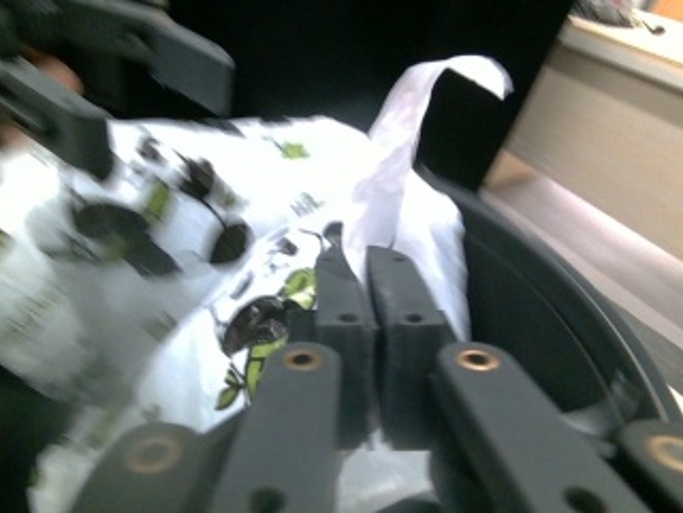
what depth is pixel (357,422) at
0.3 ft from the camera.
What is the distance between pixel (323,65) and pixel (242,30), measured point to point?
They're about 1.0 ft apart.
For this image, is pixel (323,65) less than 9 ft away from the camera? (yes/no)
Yes
